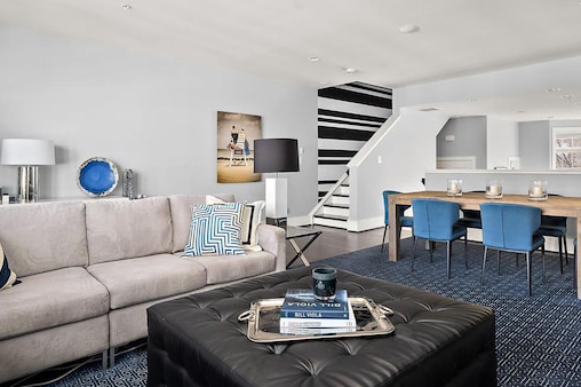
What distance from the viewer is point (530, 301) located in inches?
126

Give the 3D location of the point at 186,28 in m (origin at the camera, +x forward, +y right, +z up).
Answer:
(4.19, -1.07, 1.70)

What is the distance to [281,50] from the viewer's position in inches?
197

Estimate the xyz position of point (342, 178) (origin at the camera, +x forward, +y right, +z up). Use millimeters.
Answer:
(7948, 1032, 303)

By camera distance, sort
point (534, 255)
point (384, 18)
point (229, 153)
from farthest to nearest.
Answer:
point (229, 153), point (534, 255), point (384, 18)

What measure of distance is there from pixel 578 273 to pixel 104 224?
3763 millimetres

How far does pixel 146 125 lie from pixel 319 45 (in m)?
2.40

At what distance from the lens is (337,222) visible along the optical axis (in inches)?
287

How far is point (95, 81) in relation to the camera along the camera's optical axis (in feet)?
15.7

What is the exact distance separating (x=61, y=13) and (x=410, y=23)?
11.0 feet

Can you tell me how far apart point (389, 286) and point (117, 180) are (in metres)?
3.87

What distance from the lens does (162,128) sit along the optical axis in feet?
17.6

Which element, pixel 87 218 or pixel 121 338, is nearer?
pixel 121 338

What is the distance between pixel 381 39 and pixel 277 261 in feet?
9.50

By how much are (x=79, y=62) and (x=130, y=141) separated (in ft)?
3.39

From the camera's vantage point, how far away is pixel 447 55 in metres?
5.23

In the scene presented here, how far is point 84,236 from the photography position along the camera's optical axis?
9.21ft

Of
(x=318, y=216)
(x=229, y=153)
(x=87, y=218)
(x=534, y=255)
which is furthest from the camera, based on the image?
(x=318, y=216)

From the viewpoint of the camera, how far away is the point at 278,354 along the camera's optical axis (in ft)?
4.49

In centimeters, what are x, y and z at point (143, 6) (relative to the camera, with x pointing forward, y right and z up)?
(361, -130, 166)

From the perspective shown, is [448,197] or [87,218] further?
[448,197]

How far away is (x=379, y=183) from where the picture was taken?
735 cm

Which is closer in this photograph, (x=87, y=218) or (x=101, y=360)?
(x=101, y=360)
